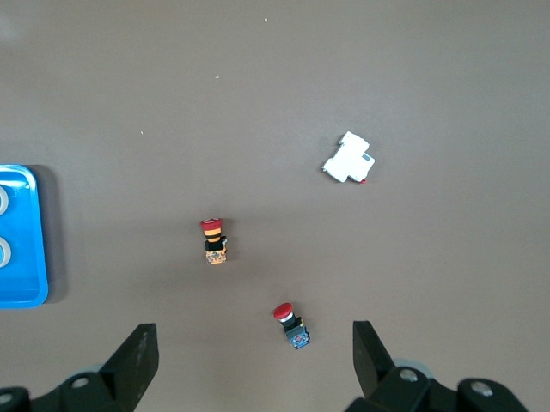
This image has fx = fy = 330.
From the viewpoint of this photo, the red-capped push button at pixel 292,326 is 60.4 centimetres away.
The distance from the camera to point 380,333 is 62.2 centimetres.
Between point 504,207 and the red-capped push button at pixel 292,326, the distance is 43.5 centimetres.
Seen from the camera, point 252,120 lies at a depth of 58.7 centimetres.
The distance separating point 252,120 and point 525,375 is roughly 69.6 centimetres.
